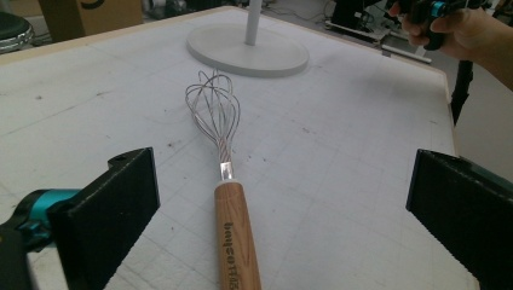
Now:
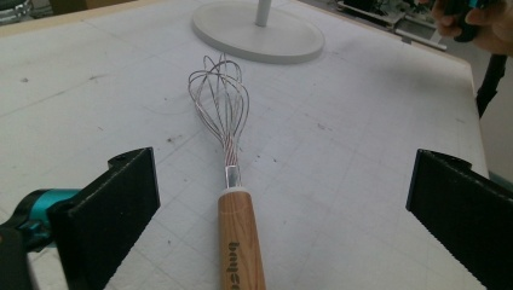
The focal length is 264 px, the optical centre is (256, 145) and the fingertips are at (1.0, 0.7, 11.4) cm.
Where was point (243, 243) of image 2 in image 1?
[236, 222]
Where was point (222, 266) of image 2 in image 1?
[219, 245]
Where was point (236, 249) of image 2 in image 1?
[230, 228]
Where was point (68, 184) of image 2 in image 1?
[70, 184]
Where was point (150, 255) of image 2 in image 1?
[156, 239]
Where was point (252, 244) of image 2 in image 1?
[244, 224]
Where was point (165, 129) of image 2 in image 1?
[165, 136]
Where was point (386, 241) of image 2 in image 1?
[364, 224]
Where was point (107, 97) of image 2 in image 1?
[112, 110]
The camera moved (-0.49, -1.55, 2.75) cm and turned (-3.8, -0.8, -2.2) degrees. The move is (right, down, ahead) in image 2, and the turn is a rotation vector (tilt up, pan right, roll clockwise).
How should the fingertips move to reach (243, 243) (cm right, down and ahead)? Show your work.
In image 1: (236, 222)
Lens distortion: small
Without the rotation = (236, 222) rotated by (3.8, 0.8, 2.2) degrees = (237, 203)
Shift in y = 203 - 243 = -40 px
Pixels from centre = 203 - 145 = 58 px
Depth = (focal length * move down - pixels from centre * move ahead) / shift = (264 * (-1.55) - 58 * 2.75) / (-40) = (-409.2 - 159.5) / (-40) = -568.7 / (-40) = 14.2 cm
Right of the camera = (x - centre x) * depth / focal length = (243 - 256) * 14.2 / 264 = -0.7 cm
Down from the camera = (y - centre y) * depth / focal length = (243 - 145) * 14.2 / 264 = 5.3 cm
Offset = (right, down, depth) - fingertips = (-0.7, 5.3, 14.2) - (1.0, 0.7, 11.4) = (-1.7, 4.6, 2.8) cm
Between the fingers? no
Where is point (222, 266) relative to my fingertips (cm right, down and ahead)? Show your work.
In image 1: (219, 245)
Lens distortion: small
Without the rotation = (219, 245) rotated by (3.8, 0.8, 2.2) degrees = (220, 224)
Shift in y = 224 - 266 = -42 px
Pixels from centre = 224 - 145 = 79 px
Depth = (focal length * move down - pixels from centre * move ahead) / shift = (264 * (-1.55) - 79 * 2.75) / (-42) = (-409.2 - 217.25) / (-42) = -626.45 / (-42) = 14.9 cm
Right of the camera = (x - centre x) * depth / focal length = (222 - 256) * 14.9 / 264 = -1.9 cm
Down from the camera = (y - centre y) * depth / focal length = (266 - 145) * 14.9 / 264 = 6.8 cm
Offset = (right, down, depth) - fingertips = (-1.9, 6.8, 14.9) - (1.0, 0.7, 11.4) = (-2.9, 6.1, 3.5) cm
Between the fingers? no
